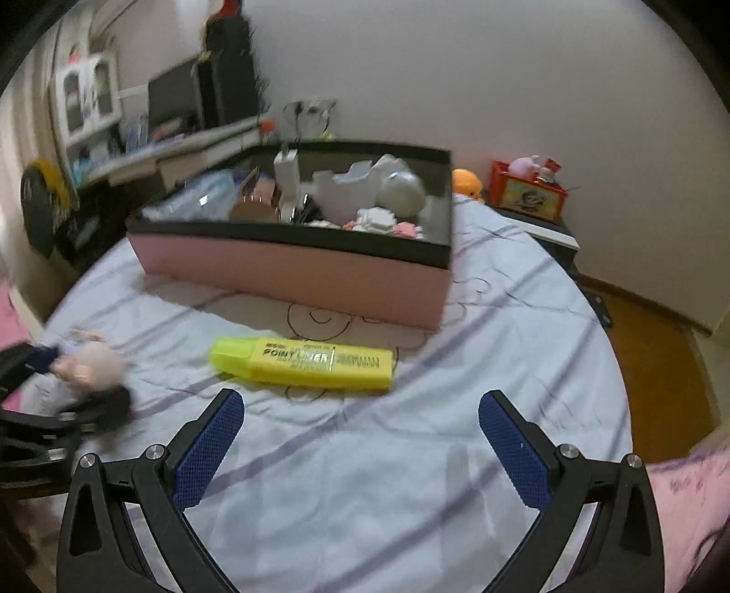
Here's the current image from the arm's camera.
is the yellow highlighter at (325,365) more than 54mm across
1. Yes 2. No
2. No
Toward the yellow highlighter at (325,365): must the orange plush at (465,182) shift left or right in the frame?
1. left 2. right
1. left
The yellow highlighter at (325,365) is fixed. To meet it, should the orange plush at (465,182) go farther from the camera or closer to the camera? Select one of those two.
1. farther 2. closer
2. closer
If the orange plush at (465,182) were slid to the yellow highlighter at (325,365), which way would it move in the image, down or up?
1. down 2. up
1. down
